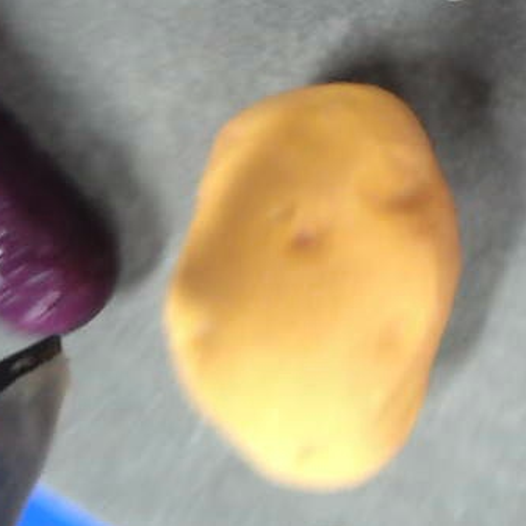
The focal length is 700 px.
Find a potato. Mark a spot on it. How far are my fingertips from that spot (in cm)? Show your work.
Where the fingertips would meet: pixel (315, 354), depth ≈ 13.4 cm
Potato: pixel (317, 279), depth ≈ 13.9 cm
Ahead = object depth - fingertip depth = 13.9 - 13.4 = 0.5 cm
Right of the fingertips ≈ 0.0 cm
Down from the fingertips ≈ -1.4 cm
Total distance = √(ahead² + right² + down²) = √(0.5² + 0.0² + (-1.4)²) = 1.5 cm
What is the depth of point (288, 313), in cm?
14.0
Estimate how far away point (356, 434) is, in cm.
14.9
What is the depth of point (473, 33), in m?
0.179
